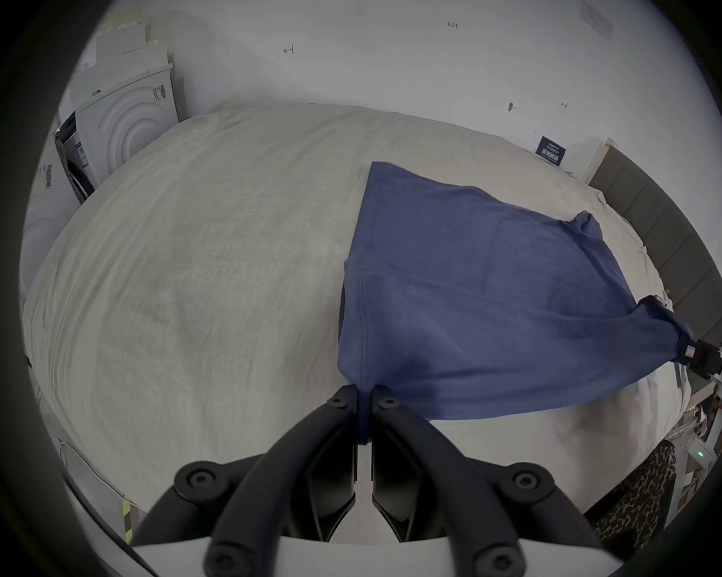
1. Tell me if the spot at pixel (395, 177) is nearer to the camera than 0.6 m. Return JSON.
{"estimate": true}
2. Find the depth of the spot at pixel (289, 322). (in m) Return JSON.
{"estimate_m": 0.187}
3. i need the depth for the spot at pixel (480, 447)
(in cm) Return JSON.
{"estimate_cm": 14.0}
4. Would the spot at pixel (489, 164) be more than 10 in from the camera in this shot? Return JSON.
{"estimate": true}
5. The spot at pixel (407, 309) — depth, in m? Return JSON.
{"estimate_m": 0.184}
